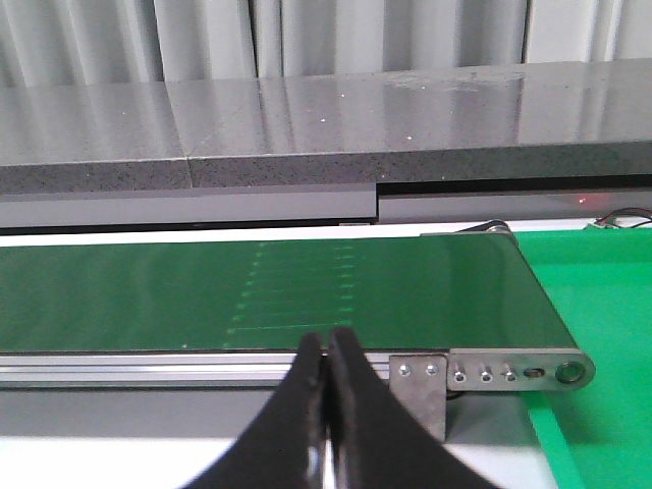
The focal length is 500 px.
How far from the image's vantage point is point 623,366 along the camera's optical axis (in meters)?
0.37

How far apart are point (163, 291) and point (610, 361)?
0.33 metres

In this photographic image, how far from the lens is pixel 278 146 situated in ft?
2.04

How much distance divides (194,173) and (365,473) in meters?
0.57

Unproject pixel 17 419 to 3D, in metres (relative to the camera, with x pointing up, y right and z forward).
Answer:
(-0.134, -0.219, 0.363)

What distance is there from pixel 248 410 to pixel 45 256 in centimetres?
22.9

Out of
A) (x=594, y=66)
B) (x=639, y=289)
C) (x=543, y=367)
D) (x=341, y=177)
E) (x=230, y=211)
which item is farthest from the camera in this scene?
(x=594, y=66)

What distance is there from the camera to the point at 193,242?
0.45 metres

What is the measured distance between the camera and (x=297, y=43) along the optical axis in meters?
1.15

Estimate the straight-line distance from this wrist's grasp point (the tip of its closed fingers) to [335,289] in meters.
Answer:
0.24

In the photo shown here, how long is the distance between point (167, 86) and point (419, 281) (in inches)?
37.01

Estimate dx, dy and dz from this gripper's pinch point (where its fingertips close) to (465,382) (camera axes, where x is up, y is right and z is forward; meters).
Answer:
(-0.056, 0.080, 0.178)

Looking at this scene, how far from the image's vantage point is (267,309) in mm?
345

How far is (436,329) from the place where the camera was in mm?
312

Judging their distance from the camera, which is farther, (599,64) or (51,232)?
(599,64)

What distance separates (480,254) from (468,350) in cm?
12.1

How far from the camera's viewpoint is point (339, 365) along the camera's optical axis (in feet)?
0.31

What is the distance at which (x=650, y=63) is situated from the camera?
3.383ft

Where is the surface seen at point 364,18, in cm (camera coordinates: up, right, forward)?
(47.8, 9.3, 112.9)

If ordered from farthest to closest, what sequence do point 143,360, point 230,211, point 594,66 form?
point 594,66
point 230,211
point 143,360

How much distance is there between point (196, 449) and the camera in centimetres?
32.9

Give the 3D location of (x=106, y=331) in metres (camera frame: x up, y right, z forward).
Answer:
(-0.065, -0.142, 0.332)

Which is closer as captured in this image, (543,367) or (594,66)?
(543,367)

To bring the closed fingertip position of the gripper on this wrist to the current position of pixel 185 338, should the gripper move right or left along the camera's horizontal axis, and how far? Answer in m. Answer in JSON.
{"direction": "left", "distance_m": 0.090}

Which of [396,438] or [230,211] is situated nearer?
[396,438]

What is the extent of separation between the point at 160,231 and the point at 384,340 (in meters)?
0.42

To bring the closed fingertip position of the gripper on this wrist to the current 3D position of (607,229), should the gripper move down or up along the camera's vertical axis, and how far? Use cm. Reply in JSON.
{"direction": "up", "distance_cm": 3.5}
